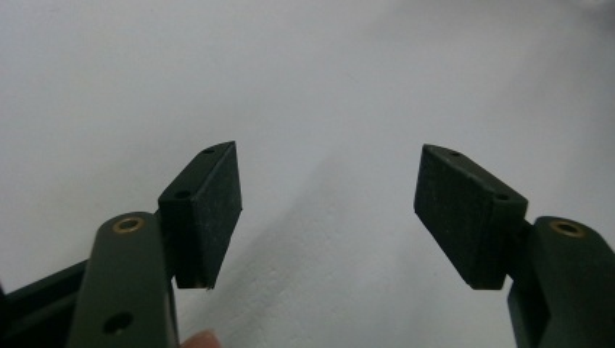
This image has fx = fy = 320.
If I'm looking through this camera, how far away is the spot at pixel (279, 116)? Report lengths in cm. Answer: 17.9
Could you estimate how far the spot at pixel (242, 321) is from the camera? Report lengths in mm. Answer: 124
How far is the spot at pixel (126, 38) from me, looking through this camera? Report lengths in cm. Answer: 19.7
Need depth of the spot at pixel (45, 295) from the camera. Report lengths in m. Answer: 0.061
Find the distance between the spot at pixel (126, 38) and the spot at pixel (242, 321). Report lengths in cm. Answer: 18.4
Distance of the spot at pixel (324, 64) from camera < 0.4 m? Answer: Yes
